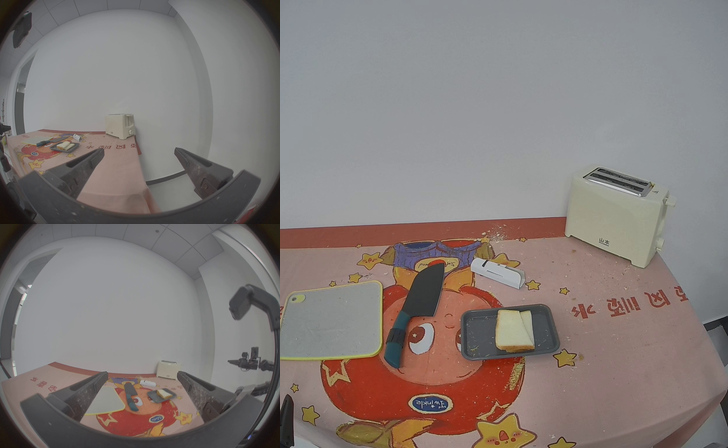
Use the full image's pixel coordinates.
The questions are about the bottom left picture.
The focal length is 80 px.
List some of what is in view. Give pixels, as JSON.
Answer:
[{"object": "bread", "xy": [164, 393]}]

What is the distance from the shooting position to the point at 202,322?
0.68m
